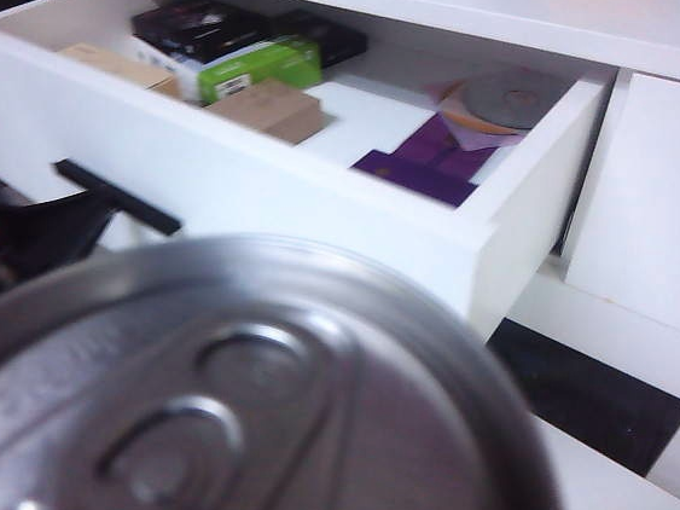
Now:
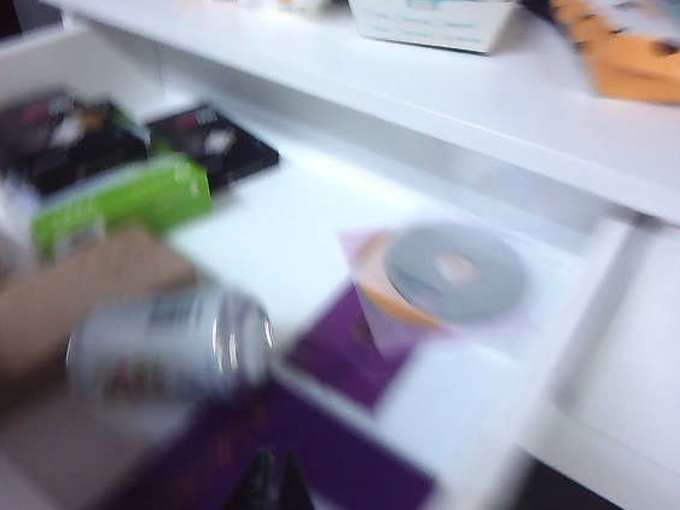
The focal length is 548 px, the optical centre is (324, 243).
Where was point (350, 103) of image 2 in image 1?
[349, 4]
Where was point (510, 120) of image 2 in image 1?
[487, 1]
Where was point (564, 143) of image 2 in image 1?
[533, 13]
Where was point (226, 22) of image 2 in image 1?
out of view
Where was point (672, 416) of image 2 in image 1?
[650, 265]
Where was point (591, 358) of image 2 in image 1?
[574, 219]
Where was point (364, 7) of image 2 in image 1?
out of view
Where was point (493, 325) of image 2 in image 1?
hidden
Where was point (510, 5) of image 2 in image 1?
out of view
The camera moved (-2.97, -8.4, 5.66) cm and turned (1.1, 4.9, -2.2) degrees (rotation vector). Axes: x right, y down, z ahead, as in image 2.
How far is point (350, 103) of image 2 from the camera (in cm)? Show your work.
In image 1: (349, 4)
Lens distortion: small
Without the rotation = (349, 4) rotated by (-1.1, -4.9, 2.2) degrees = (311, 17)
Disparity in y = 17 - 103 = -86 px
Pixels from centre = 17 - 243 = -226 px
Depth = (focal length × move down - pixels from centre × move ahead) / disparity = (548 × (-8.4) - (-226) × 5.66) / (-86) = (-4603.2 - (-1279.16)) / (-86) = -3324.04 / (-86) = 38.7 cm
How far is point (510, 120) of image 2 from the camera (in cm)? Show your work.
In image 1: (487, 1)
Lens distortion: small
Without the rotation = (487, 1) rotated by (-1.1, -4.9, 2.2) degrees = (445, 24)
Disparity in y = 24 - 120 = -96 px
Pixels from centre = 24 - 243 = -219 px
Depth = (focal length × move down - pixels from centre × move ahead) / disparity = (548 × (-8.4) - (-219) × 5.66) / (-96) = (-4603.2 - (-1239.54)) / (-96) = -3363.66 / (-96) = 35.0 cm
